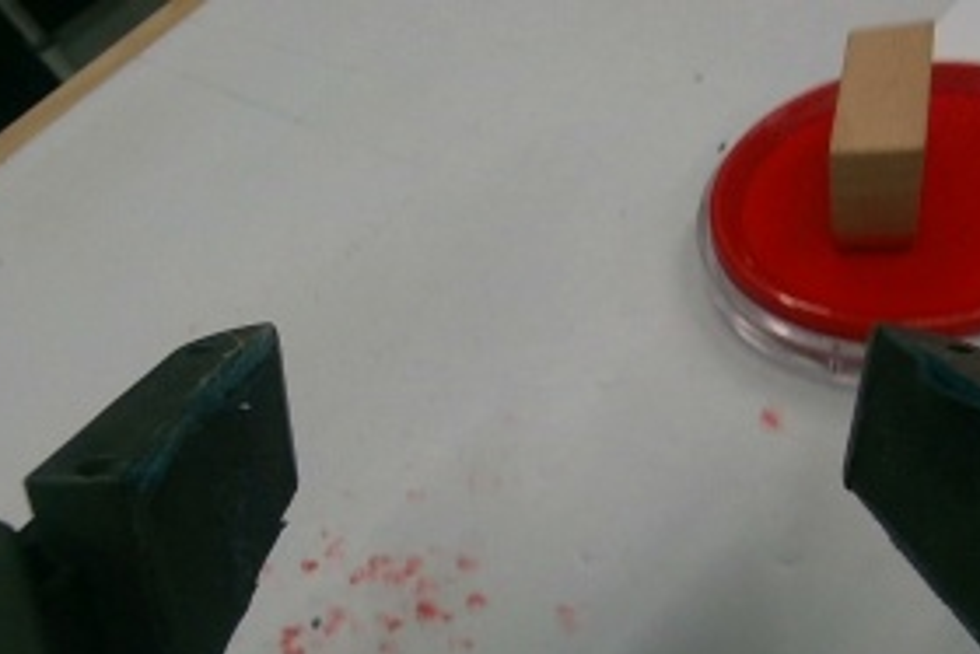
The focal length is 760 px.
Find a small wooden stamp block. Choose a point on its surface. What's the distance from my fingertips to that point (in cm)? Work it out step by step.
Where the fingertips would meet: at (566, 387), depth ~ 10.8 cm
Small wooden stamp block: at (880, 131), depth ~ 12.8 cm
Forward = object depth - fingertip depth = 12.8 - 10.8 = 2.0 cm
Right of the fingertips ~ 5.4 cm
Down from the fingertips ~ -4.4 cm
Total distance = sqrt(forward**2 + right**2 + down**2) = sqrt(2.0**2 + 5.4**2 + (-4.4)**2) = 7.2 cm
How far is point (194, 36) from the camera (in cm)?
35.1
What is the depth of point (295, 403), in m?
0.192
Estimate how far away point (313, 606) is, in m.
0.156
